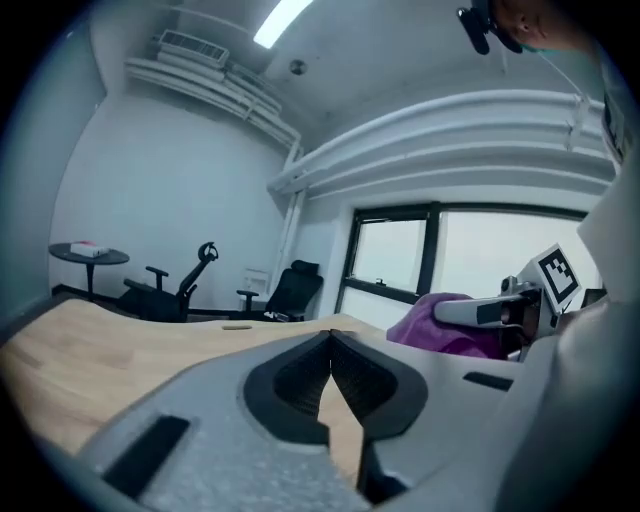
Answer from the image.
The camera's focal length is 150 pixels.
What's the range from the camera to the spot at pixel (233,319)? About 3.5 feet
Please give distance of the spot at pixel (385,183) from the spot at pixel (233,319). About 5.9 feet
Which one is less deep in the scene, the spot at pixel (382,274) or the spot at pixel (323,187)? The spot at pixel (382,274)
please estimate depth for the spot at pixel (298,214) About 6.3 feet
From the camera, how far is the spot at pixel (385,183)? About 4.2 feet
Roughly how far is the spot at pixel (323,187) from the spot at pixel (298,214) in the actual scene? About 1.6 feet
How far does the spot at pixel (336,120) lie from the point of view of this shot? About 5.8 feet
